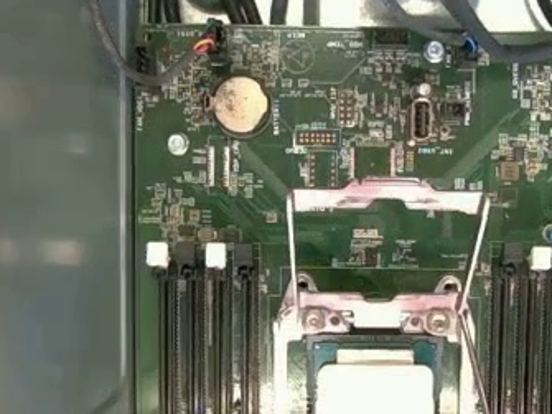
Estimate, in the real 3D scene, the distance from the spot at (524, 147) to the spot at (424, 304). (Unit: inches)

2.8 inches

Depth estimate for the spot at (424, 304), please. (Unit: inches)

9.2 inches

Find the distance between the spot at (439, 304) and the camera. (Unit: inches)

9.2 inches

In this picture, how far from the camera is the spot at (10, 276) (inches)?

6.6 inches

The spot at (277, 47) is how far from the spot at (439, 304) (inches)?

4.5 inches

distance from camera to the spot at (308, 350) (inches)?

9.6 inches

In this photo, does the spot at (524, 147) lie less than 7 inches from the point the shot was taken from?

no

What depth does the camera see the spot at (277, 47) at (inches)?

9.8 inches

